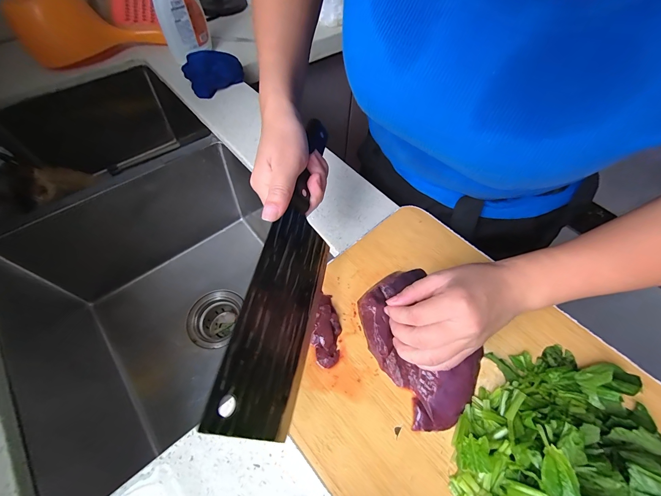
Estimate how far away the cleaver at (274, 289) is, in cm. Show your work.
Endpoints: (307, 169), (215, 435)
Actual size ≈ 25.4 cm
Size in pixels = √((307 - 215)² + (435 - 169)²) = 281 px
Focal length ≈ 290 px
Distance from the camera = focal length · actual size / size in pixels = 290 · 25.4 / 281 = 26.2 cm
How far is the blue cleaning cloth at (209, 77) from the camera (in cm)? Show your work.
Endpoints: (182, 71), (243, 71)
Actual size ≈ 11.7 cm
Size in pixels = 243 - 182 = 61 px
Distance from the camera = focal length · actual size / size in pixels = 290 · 11.7 / 61 = 55.6 cm
